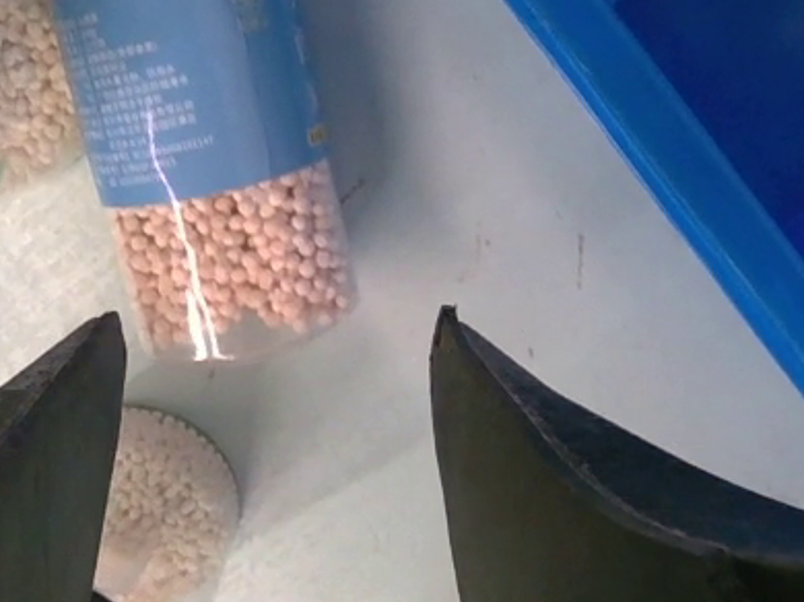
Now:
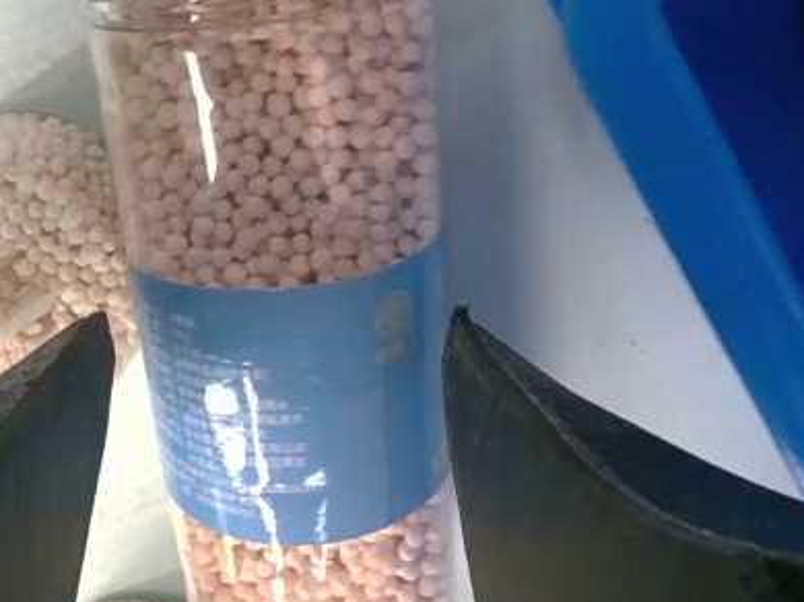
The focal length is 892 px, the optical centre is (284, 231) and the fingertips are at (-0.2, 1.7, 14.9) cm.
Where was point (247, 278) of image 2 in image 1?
out of view
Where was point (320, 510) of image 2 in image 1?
[213, 165]
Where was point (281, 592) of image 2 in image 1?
[197, 267]
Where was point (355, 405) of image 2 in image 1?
[226, 62]
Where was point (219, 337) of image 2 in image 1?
[116, 23]
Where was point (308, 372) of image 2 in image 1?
[185, 38]
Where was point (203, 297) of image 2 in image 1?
out of view
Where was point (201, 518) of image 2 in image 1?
[124, 203]
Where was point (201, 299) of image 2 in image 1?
out of view
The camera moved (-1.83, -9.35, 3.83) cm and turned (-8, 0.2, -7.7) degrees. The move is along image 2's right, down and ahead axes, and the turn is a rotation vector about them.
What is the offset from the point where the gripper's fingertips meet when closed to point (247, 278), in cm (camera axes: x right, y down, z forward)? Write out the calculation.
In image 1: out of view, so can't triangulate
Depth by eye ≈ 14.2 cm
Right of the camera = (x - centre x) × depth / focal length = (247 - 284) × 14.2 / 892 = -0.6 cm
Down from the camera = (y - centre y) × depth / focal length = (278 - 231) × 14.2 / 892 = 0.7 cm
From the fingertips = (right, down, depth) - fingertips = (-0.6, 0.7, 14.2) - (-0.2, 1.7, 14.9) = (-0.4, -1.0, -0.7) cm
Between the fingers? maybe
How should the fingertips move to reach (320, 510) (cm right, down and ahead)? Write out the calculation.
In image 1: (213, 165)
Lens distortion: small
Without the rotation = (213, 165) rotated by (8, -0.2, 7.7) degrees = (227, 29)
Disparity in y = 29 - 510 = -481 px
Pixels from centre = 29 - 231 = -202 px
Depth = (focal length × move down - pixels from centre × move ahead) / disparity = (892 × (-9.35) - (-202) × 3.83) / (-481) = (-8340.2 - (-773.66)) / (-481) = -7566.54 / (-481) = 15.7 cm
Right of the camera = (x - centre x) × depth / focal length = (320 - 284) × 15.7 / 892 = 0.6 cm
Down from the camera = (y - centre y) × depth / focal length = (510 - 231) × 15.7 / 892 = 4.9 cm
From the fingertips = (right, down, depth) - fingertips = (0.6, 4.9, 15.7) - (-0.2, 1.7, 14.9) = (0.8, 3.2, 0.8) cm
Between the fingers? no
